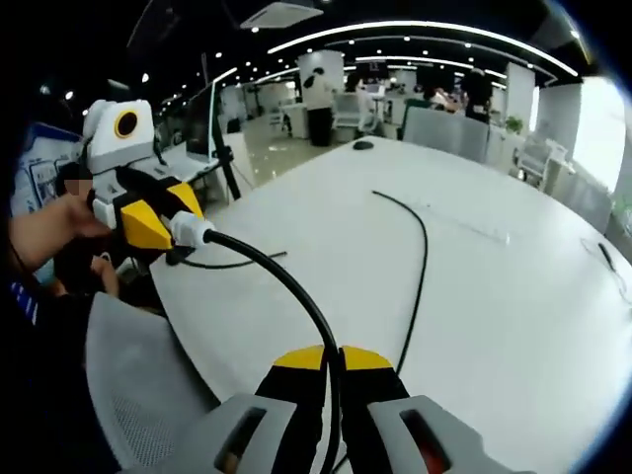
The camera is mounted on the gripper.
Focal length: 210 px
In this image, the depth of the surface at column 185, row 162 is roughly 59.5cm.
Of the surface at column 269, row 328 and the surface at column 331, row 121, the one sitting further away is the surface at column 331, row 121.
The surface at column 378, row 329 lies at roughly 28.0cm from the camera.
